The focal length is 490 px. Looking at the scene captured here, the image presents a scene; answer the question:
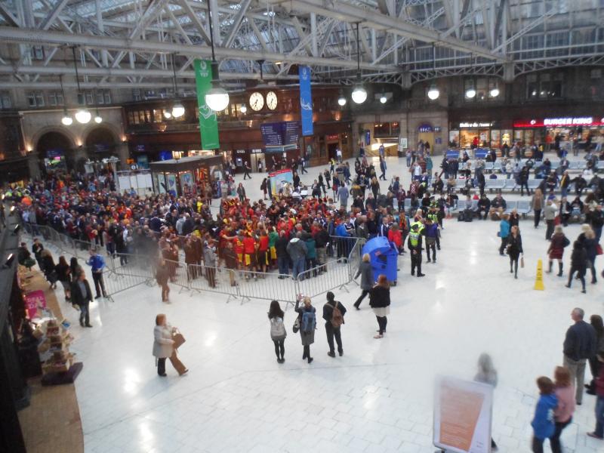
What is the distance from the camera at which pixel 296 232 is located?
13.6 meters

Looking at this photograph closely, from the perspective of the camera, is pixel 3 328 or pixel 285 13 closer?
pixel 3 328

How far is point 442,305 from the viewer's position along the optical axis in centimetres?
1090

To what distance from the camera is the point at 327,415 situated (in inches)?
293

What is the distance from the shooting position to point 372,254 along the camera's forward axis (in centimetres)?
1182

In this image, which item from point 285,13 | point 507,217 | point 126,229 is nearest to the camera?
point 507,217

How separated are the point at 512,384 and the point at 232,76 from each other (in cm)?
2234

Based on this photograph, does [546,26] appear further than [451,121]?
No

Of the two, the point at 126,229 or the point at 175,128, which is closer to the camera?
the point at 126,229

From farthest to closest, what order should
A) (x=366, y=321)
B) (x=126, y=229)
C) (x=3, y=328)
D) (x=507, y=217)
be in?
(x=126, y=229) > (x=507, y=217) > (x=366, y=321) > (x=3, y=328)

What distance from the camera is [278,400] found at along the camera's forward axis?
7.98 meters

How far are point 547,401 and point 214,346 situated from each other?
6.40m

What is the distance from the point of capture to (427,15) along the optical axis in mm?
30922

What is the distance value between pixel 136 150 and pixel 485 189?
103 ft

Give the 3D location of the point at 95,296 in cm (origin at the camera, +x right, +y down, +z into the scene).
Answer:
(-577, 195, 1361)

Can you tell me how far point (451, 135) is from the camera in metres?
36.9

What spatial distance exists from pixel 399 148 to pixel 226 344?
99.3 feet

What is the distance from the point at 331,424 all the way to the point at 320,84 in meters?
32.8

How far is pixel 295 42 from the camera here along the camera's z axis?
37.7 metres

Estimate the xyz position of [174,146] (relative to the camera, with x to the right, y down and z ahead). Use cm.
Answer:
(-1062, -671, 4066)

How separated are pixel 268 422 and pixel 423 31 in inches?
529

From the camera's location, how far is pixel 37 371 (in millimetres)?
9555

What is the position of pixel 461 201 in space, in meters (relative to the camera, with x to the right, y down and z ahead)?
(6.15, -0.97, 18.77)
